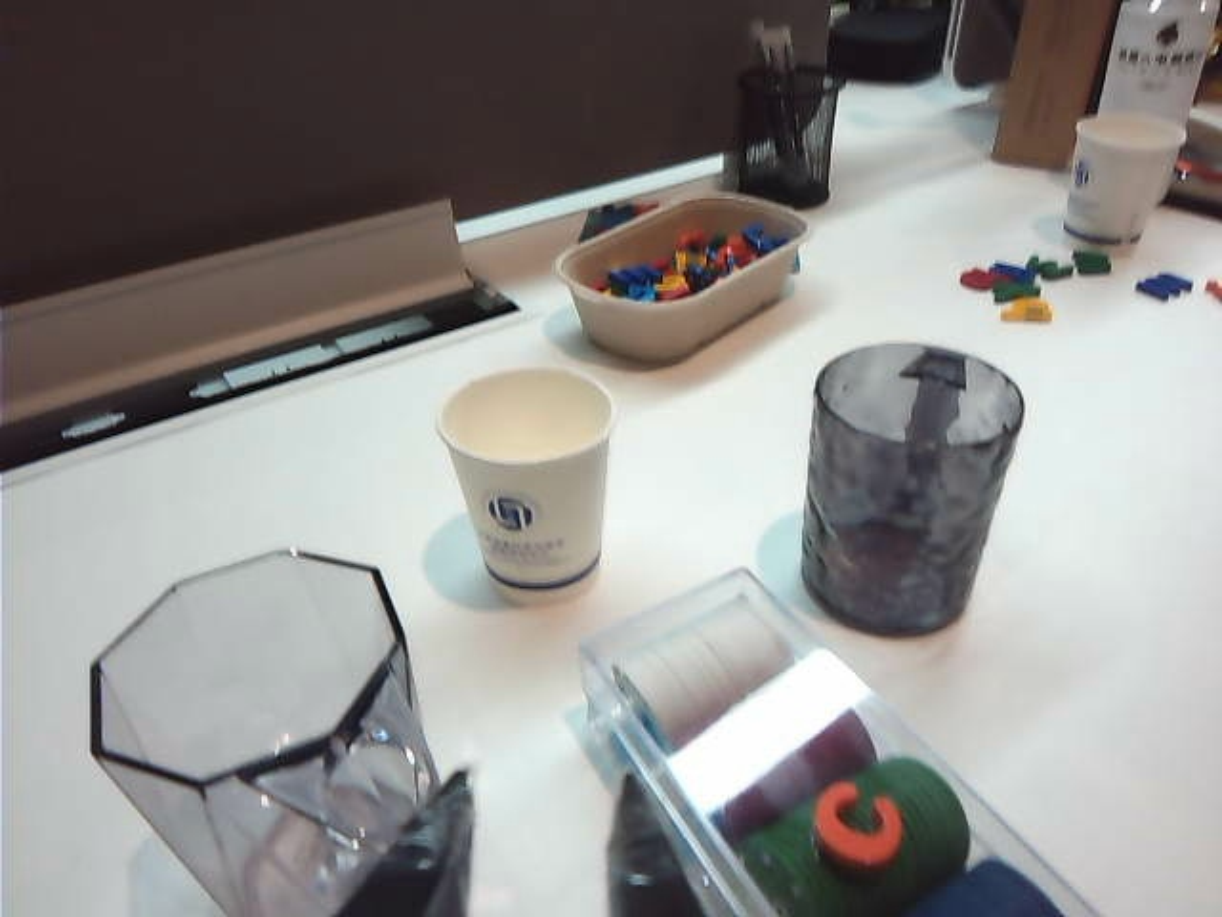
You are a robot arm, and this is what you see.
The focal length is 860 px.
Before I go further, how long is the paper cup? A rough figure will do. 4 inches
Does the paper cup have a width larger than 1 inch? yep
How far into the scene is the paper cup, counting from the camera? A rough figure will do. 13 inches
